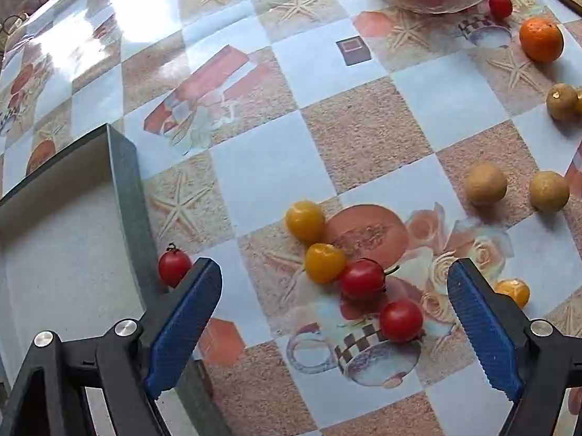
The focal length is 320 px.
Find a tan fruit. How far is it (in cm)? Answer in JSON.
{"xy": [547, 190], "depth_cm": 16.1}
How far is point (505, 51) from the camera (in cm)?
21.9
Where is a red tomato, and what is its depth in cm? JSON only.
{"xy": [402, 319], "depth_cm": 14.8}
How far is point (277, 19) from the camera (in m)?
0.238
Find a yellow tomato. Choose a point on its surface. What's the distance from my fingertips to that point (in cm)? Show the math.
Where the fingertips would meet: at (333, 257), depth ≈ 13.1 cm
Yellow tomato: at (323, 258), depth ≈ 16.2 cm
Ahead = object depth - fingertip depth = 16.2 - 13.1 = 3.1 cm
Right of the fingertips ≈ -0.5 cm
Down from the fingertips ≈ 0.9 cm
Distance = √(ahead² + right² + down²) = √(3.1² + (-0.5)² + 0.9²) = 3.3 cm
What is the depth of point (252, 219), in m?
0.188
